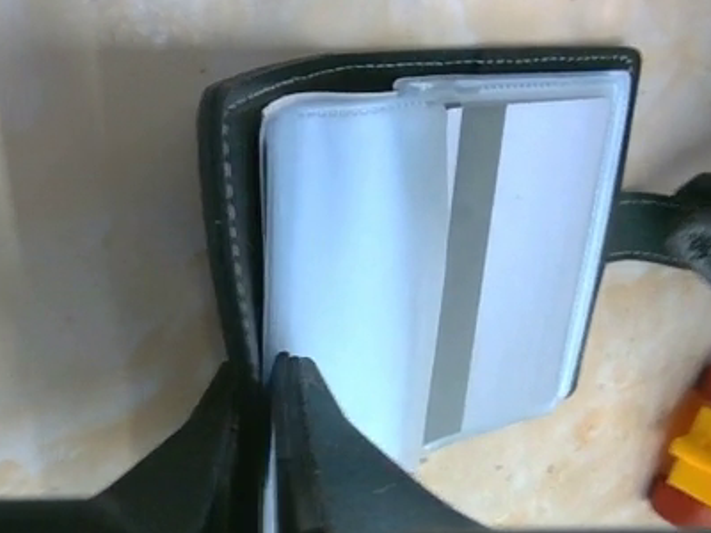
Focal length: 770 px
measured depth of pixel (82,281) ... 13.9 cm
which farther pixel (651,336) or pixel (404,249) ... pixel (651,336)
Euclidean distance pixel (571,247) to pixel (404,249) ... 6.4 cm
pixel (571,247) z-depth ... 20.8 cm
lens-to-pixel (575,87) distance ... 18.8 cm
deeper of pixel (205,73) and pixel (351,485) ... pixel (205,73)
